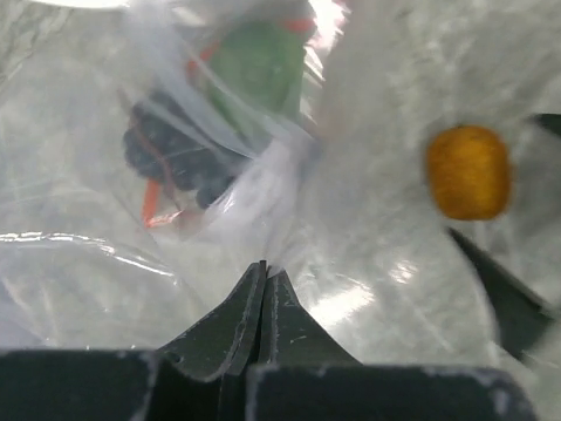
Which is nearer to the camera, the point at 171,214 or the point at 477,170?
the point at 477,170

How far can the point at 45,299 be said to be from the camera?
0.39m

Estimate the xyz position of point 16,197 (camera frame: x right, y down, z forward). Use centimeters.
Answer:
(-21.9, -1.1, 38.3)

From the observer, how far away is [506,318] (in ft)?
0.71

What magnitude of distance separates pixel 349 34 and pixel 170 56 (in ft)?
0.44

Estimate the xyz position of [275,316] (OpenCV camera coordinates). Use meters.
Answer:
(-0.001, 0.023, 0.099)

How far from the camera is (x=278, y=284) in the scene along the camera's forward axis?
4.84 inches

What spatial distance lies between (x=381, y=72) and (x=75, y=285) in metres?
0.30

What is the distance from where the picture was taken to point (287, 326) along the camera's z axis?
93mm

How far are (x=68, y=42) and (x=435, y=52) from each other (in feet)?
0.91

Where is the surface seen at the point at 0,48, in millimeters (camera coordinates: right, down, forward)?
(-222, -128, 367)

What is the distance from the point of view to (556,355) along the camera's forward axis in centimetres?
35.2

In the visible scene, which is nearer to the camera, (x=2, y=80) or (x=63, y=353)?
(x=63, y=353)

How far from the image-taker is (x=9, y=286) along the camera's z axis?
39.7 cm

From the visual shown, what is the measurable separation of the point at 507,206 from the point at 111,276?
320 millimetres

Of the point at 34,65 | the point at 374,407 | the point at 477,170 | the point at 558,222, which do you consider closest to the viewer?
the point at 374,407

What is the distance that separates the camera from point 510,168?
0.31 m

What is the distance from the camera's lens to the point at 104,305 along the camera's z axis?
388 millimetres

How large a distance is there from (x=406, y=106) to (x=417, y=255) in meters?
0.11

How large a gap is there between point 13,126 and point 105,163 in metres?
0.08

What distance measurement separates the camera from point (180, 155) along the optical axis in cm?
35.8

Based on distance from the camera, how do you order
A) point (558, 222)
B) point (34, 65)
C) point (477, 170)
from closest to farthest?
point (477, 170) < point (558, 222) < point (34, 65)

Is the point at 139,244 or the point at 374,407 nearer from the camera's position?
the point at 374,407
